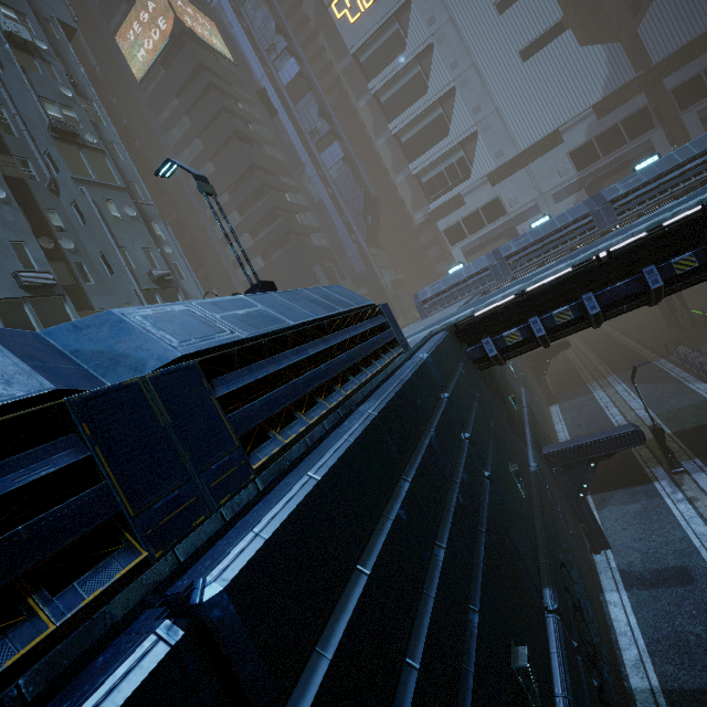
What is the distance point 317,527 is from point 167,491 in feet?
3.82

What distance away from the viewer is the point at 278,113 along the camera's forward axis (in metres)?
44.9

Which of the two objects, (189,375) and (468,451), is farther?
(468,451)

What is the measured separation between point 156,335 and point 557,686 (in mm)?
8436

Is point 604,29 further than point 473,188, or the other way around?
point 604,29

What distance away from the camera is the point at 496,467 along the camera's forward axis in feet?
26.5

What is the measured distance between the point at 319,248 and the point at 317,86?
2520 cm

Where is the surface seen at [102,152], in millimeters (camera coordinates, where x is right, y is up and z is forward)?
(-14774, 11787, 20781)

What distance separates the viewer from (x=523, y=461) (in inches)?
475

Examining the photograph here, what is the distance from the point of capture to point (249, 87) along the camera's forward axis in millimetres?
45156

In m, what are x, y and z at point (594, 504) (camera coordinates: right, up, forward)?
(12.23, -7.64, 17.91)

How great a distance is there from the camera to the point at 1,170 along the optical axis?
1728cm

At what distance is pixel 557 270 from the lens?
862 cm

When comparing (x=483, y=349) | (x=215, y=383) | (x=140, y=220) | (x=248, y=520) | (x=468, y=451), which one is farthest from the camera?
(x=140, y=220)

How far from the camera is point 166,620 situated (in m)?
1.83

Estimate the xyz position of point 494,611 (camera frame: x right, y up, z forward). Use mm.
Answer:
(1933, -3540, 4852)

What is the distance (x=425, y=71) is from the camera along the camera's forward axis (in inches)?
1763

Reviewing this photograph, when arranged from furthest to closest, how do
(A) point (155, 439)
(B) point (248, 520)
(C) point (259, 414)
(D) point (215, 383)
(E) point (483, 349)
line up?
1. (E) point (483, 349)
2. (C) point (259, 414)
3. (D) point (215, 383)
4. (B) point (248, 520)
5. (A) point (155, 439)

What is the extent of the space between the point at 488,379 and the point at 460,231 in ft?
132

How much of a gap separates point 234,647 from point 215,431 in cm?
147

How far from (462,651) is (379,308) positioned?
5.60 m

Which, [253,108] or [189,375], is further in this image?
[253,108]

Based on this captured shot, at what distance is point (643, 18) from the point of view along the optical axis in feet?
117
